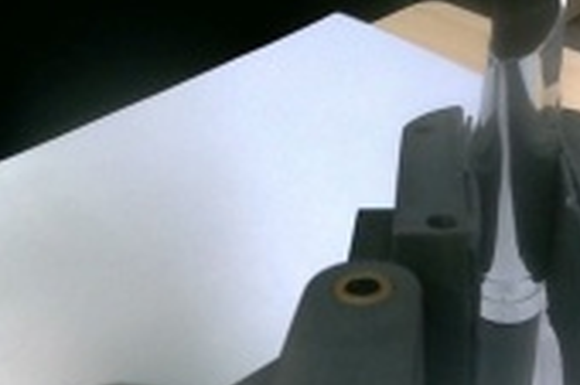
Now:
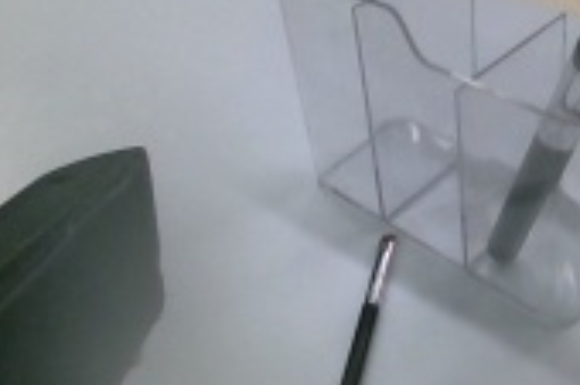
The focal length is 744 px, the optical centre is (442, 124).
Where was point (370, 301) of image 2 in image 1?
out of view
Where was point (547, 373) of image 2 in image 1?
out of view
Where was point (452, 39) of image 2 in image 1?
out of view
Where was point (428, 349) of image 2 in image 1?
out of view
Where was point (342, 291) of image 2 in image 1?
out of view
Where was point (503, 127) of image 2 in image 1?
out of view
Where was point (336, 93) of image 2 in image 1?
hidden
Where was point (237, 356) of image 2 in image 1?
out of view
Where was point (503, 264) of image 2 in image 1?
out of view
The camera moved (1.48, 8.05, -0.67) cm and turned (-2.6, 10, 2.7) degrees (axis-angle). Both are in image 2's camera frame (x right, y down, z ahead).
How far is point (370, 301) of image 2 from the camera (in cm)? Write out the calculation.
Match in image 1: out of view, so can't triangulate
Estimated depth: about 25.6 cm
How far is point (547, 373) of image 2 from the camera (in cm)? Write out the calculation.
Match in image 1: out of view, so can't triangulate
Estimated depth: about 23.3 cm
